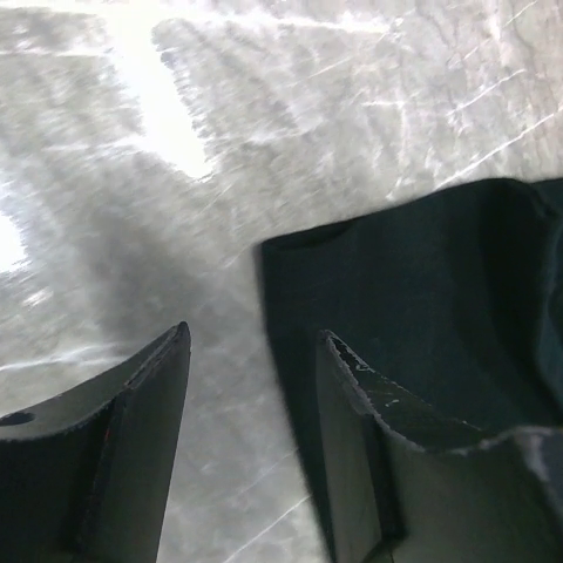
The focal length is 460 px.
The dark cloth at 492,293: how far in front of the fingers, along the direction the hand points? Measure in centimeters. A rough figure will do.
Looks like 3 centimeters.
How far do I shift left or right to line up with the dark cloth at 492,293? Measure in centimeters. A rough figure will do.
That's 9 centimeters right.
